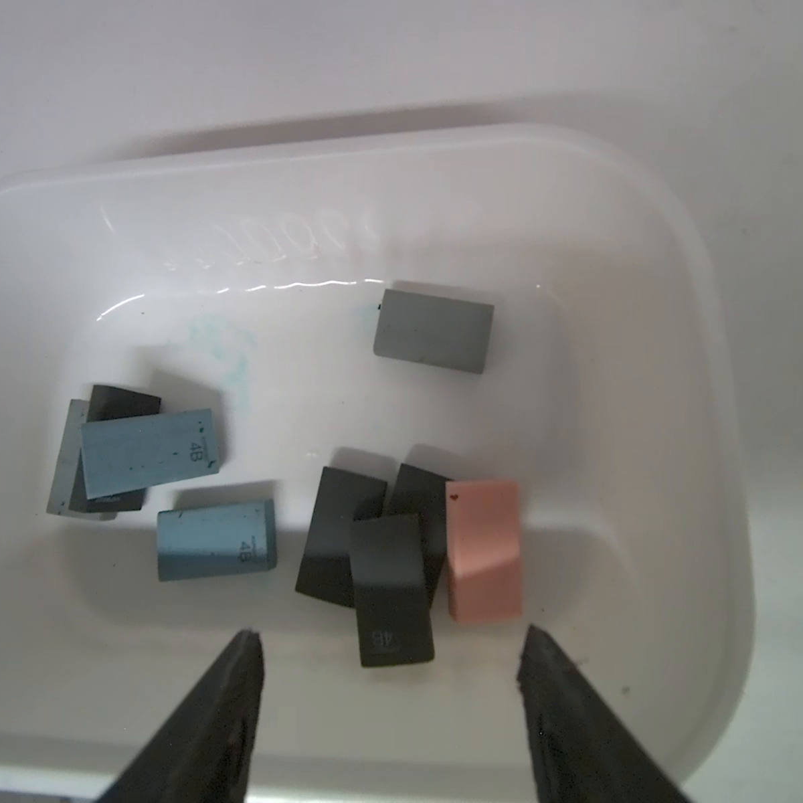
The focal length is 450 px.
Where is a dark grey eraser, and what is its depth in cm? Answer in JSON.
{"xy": [393, 606], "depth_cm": 15.8}
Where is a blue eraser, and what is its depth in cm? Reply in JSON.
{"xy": [214, 542], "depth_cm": 17.4}
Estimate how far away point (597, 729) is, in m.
0.068
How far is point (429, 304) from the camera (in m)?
0.181
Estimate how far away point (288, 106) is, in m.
0.217
